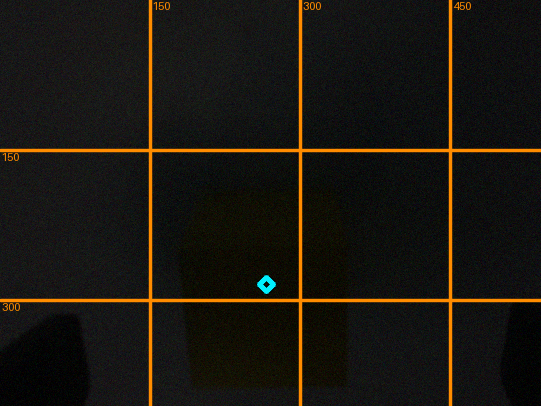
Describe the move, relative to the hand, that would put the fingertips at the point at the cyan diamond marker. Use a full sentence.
The displacement from the fingertips to the point at the cyan diamond marker in the end-effector frame is 0.5 cm to the left, 1.2 cm up and 0.4 cm forward.

